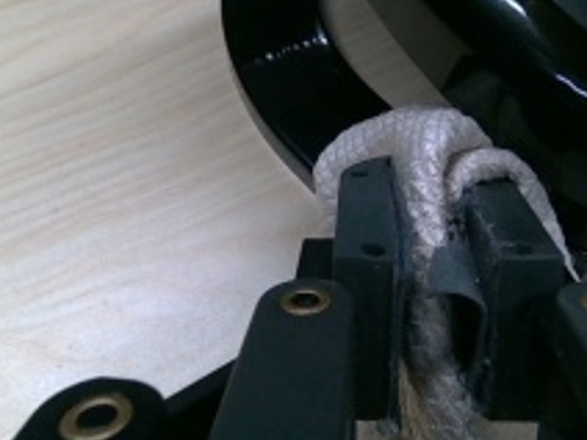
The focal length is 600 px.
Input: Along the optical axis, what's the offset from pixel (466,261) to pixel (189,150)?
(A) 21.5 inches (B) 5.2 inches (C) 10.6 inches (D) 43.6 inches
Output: (B) 5.2 inches
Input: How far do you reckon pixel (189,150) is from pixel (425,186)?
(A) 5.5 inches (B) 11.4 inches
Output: (A) 5.5 inches
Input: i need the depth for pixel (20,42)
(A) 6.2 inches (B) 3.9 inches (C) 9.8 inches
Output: (C) 9.8 inches
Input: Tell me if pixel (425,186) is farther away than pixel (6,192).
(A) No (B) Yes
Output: (A) No
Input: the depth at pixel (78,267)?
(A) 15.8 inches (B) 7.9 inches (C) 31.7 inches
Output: (B) 7.9 inches
